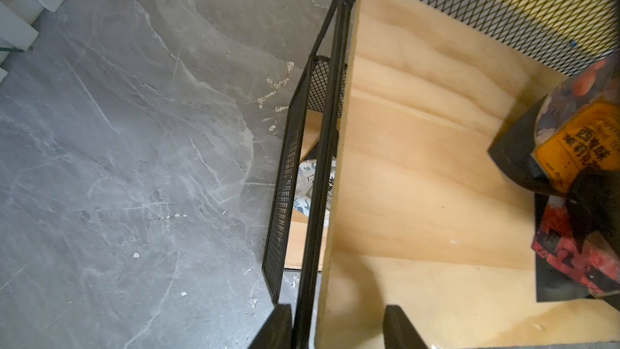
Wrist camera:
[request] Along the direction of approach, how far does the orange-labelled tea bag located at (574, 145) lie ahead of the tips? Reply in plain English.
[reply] In the gripper's forward direction, the gap from the tips to the orange-labelled tea bag located at (574, 145) measures 6 cm.
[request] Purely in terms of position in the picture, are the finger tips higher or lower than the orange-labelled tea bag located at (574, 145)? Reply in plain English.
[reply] In the picture, the finger tips appear lower than the orange-labelled tea bag located at (574, 145).
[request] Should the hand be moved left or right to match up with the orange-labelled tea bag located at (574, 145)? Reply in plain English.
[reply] Relative to my fingers, the orange-labelled tea bag located at (574, 145) is on my right.
